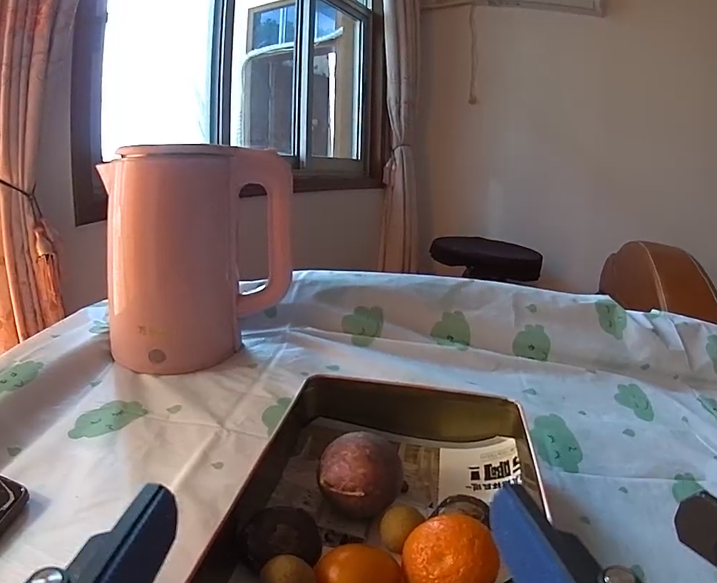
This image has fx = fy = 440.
**Estimate the distance between the camera and the surface at <327, 157>. Answer in metres. Leave out the unit.**
2.12

**What distance is the surface at <437, 473> from the camera at, in metres? Leave out the unit.**
0.27

**Tell me the depth offset from the surface at <301, 111> to the surface at <399, 243>. Answer in metres. Leave out the unit.**
0.64

